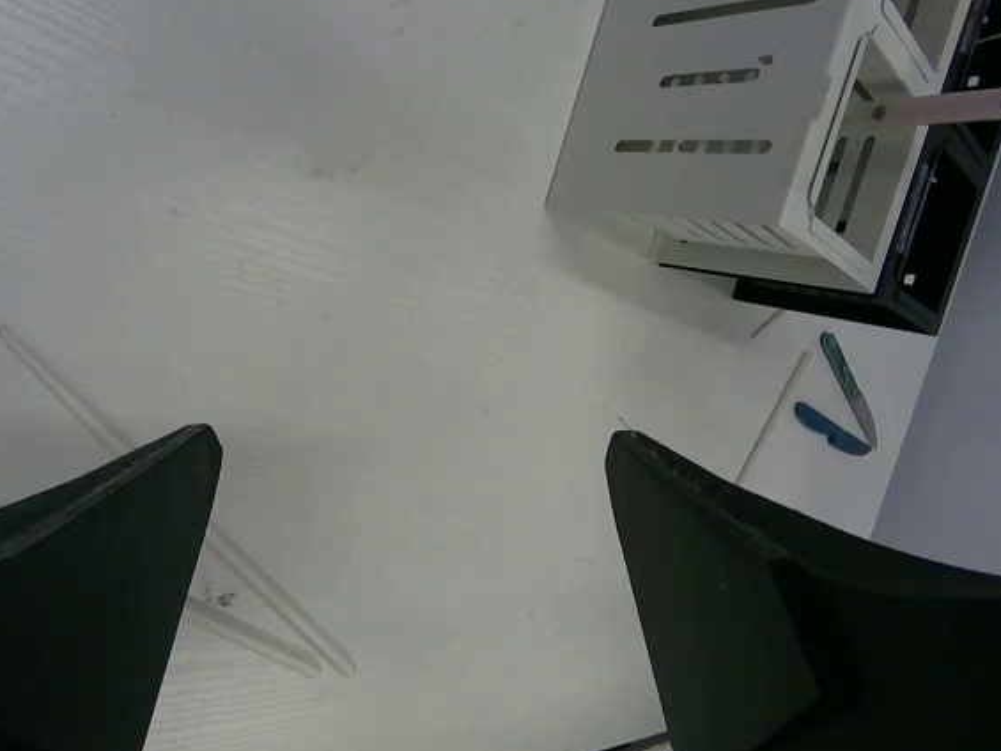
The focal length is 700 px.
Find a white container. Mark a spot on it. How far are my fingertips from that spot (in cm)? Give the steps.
Where the fingertips would meet: pixel (414, 442), depth ≈ 14.9 cm
White container: pixel (748, 50), depth ≈ 28.9 cm
Forward = object depth - fingertip depth = 28.9 - 14.9 = 14.0 cm
Right of the fingertips ≈ 13.5 cm
Down from the fingertips ≈ -14.8 cm
Total distance = √(forward² + right² + down²) = √(14.0² + 13.5² + (-14.8)²) = 24.4 cm
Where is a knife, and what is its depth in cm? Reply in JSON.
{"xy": [830, 344], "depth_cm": 61.5}
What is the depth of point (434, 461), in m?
0.357
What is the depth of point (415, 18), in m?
0.291
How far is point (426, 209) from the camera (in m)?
0.317
